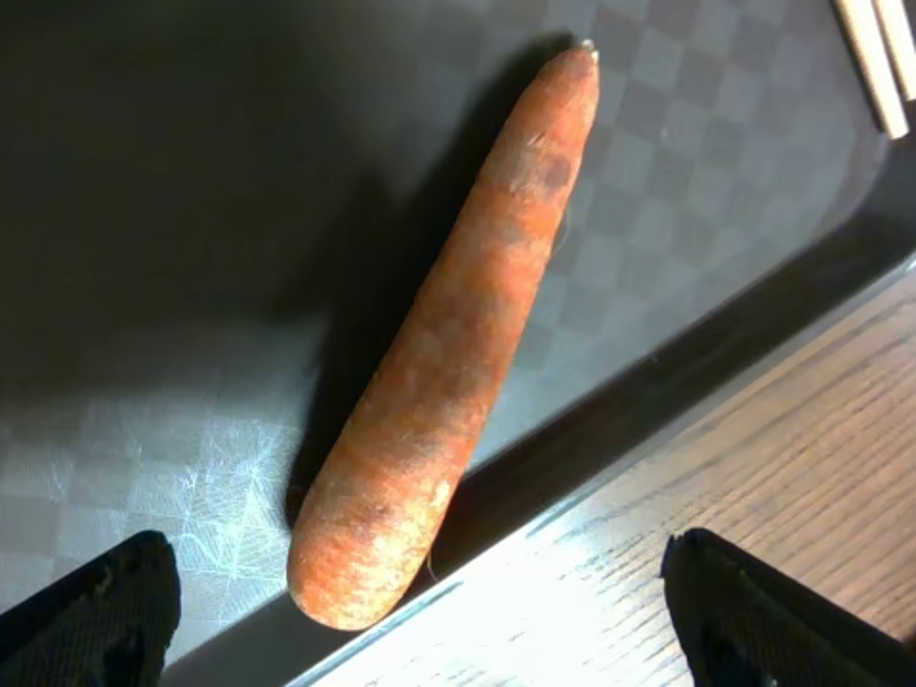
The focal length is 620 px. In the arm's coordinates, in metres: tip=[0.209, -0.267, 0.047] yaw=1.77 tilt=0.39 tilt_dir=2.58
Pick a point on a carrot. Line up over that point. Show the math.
Carrot: pixel (382, 489)
Where the gripper would land: (377, 496)
Error right in the image ≈ 0.001 m
Error up in the image ≈ 0.002 m
Image right, in the arm's axes = (cos(yaw), sin(yaw)) = (cos(1.77), sin(1.77)) = (-0.198, 0.980)
Image up, in the arm's axes = (-sin(yaw), cos(yaw)) = (-0.980, -0.198)
Move = error right × image right + error up × image up = 0.001 × (-0.198, 0.980) + 0.002 × (-0.980, -0.198) = (-0.002, 0.001) m
New position = tip + move = (0.209, -0.267) + (-0.002, 0.001) = (0.207, -0.266) m
Length of the move = √((-0.002)² + 0.001²) = 0.002 m
Lined up before the move (within 0.02 m)? 0.002 < 0.02, so yes
